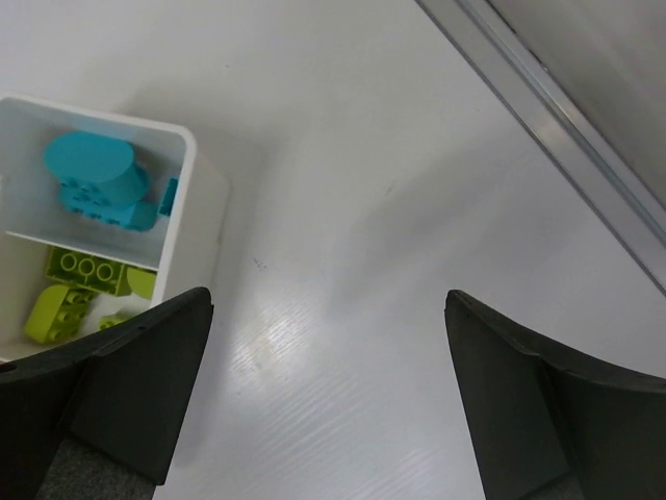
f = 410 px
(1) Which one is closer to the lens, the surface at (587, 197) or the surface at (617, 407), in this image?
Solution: I'd say the surface at (617, 407).
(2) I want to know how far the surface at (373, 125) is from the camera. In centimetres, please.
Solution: Somewhere near 32.9 centimetres.
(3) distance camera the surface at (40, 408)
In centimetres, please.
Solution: I'd estimate 6.7 centimetres.
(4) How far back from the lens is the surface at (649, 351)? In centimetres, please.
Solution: Approximately 30.5 centimetres.
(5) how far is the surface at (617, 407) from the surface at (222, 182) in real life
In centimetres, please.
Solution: The distance is about 29.7 centimetres.
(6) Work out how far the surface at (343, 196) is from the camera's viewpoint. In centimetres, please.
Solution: Somewhere near 32.8 centimetres.
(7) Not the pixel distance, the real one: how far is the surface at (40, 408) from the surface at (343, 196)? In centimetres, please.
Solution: That's roughly 27.4 centimetres.
